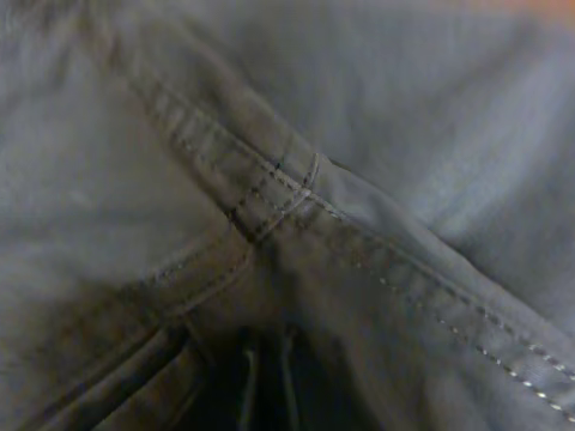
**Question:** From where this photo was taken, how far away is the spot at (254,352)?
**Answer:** About 8.4 centimeters from the camera.

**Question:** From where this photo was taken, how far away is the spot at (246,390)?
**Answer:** About 7.2 centimeters from the camera.

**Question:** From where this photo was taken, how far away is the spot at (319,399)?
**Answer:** About 6.4 centimeters from the camera.

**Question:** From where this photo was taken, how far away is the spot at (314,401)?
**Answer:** About 6.3 centimeters from the camera.

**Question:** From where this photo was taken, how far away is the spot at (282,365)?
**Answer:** About 8.3 centimeters from the camera.

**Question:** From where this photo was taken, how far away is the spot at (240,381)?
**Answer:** About 7.1 centimeters from the camera.

